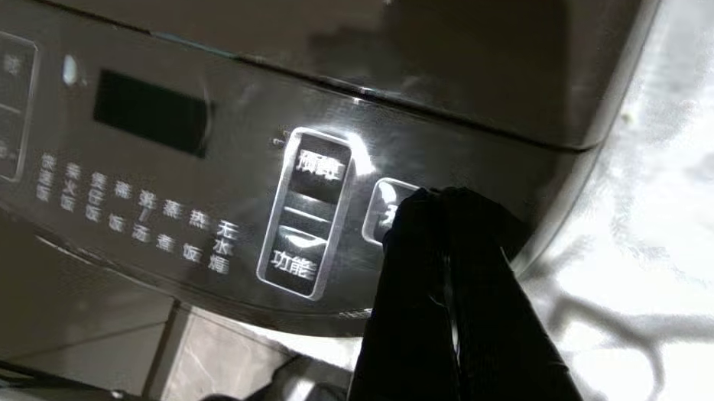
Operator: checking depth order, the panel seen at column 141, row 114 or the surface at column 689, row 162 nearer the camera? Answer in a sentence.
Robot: The nearer one is the panel seen at column 141, row 114.
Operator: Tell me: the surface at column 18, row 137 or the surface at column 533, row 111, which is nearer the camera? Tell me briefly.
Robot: The surface at column 533, row 111, it seems.
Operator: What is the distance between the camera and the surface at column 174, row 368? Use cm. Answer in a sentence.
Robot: That's 129.2 cm.
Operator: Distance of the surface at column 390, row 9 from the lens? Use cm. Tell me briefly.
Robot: About 15.3 cm from the camera.
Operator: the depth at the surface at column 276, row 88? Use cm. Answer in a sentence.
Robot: The surface at column 276, row 88 sits about 16.5 cm away.
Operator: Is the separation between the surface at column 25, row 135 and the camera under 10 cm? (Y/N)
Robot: N
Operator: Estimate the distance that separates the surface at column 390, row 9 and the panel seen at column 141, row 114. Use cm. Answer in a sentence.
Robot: It's about 9.5 cm.
